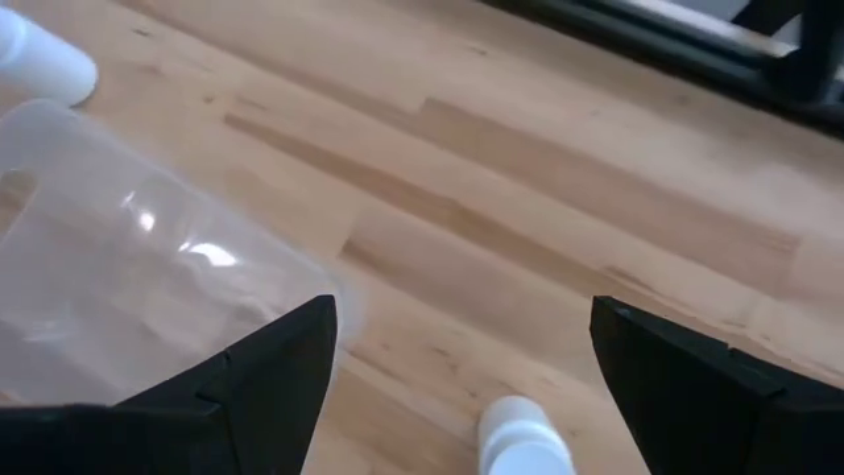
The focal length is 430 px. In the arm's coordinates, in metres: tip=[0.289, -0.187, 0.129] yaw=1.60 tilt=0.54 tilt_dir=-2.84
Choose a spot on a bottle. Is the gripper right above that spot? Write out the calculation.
Bottle: pixel (45, 66)
Where the gripper would land: (486, 306)
Error right in the image ≈ -0.266 m
Error up in the image ≈ 0.144 m
Image right, in the arm's axes = (cos(yaw), sin(yaw)) = (cos(1.60), sin(1.60)) = (-0.029, 1.000)
Image up, in the arm's axes = (-sin(yaw), cos(yaw)) = (-1.000, -0.029)
Move = error right × image right + error up × image up = -0.266 × (-0.029, 1.000) + 0.144 × (-1.000, -0.029) = (-0.136, -0.270) m
Goal = tip + move = (0.289, -0.187) + (-0.136, -0.270) = (0.153, -0.457) m
Length of the move = √((-0.136)² + (-0.270)²) = 0.302 m
Lined up (within 0.02 m)? 0.302 ≥ 0.02, so no
